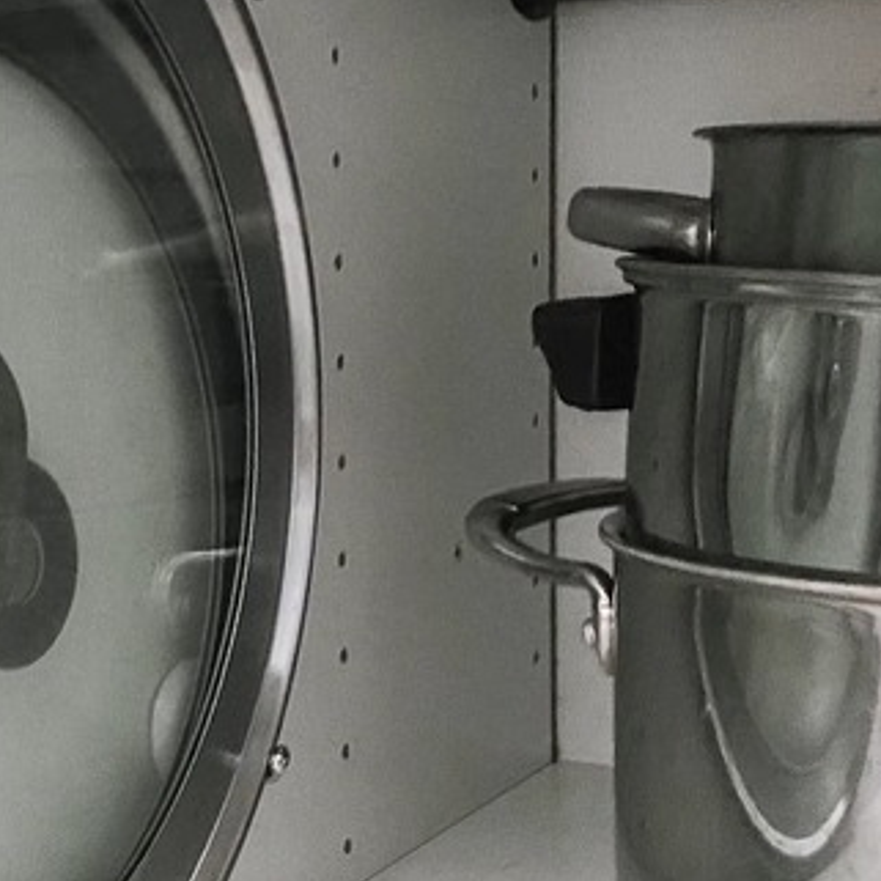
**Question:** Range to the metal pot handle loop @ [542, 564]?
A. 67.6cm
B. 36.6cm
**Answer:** A.

